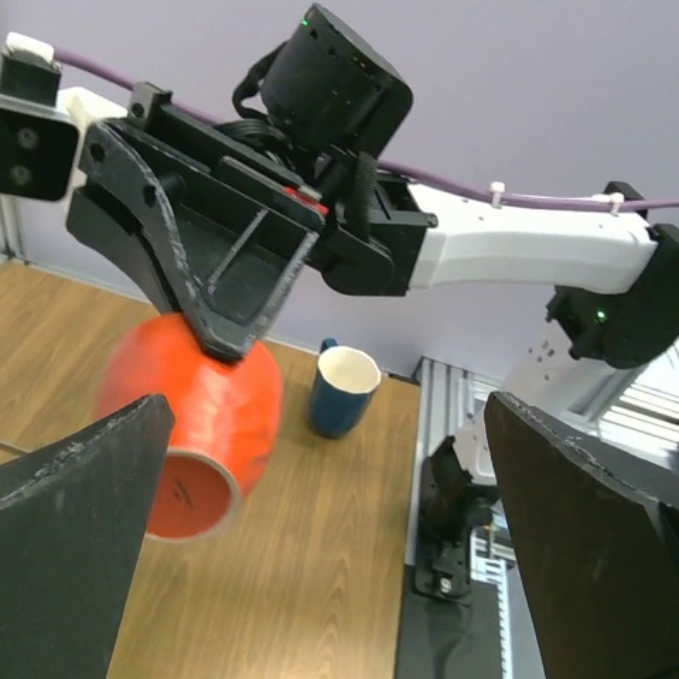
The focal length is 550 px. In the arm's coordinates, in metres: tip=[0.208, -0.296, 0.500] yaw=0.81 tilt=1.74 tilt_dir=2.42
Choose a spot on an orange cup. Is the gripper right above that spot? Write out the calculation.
Orange cup: at (224, 403)
Spot straight below the gripper: below the picture
Offset right in the picture ≈ -0.028 m
Offset up in the picture ≈ 0.018 m
Picture right, in the arm's axes = (cos(yaw), sin(yaw)) = (cos(0.81), sin(0.81)) = (0.689, 0.724)
Picture up, in the arm's axes = (-sin(yaw), cos(yaw)) = (-0.724, 0.689)
Move = offset right × picture right + offset up × picture up = -0.028 × (0.689, 0.724) + 0.018 × (-0.724, 0.689) = (-0.032, -0.008) m
Goal = tip + move = (0.208, -0.296) + (-0.032, -0.008) = (0.176, -0.304) m
Length of the move = √((-0.032)² + (-0.008)²) = 0.033 m
Lined up (within 0.02 m)? 0.033 ≥ 0.02, so no
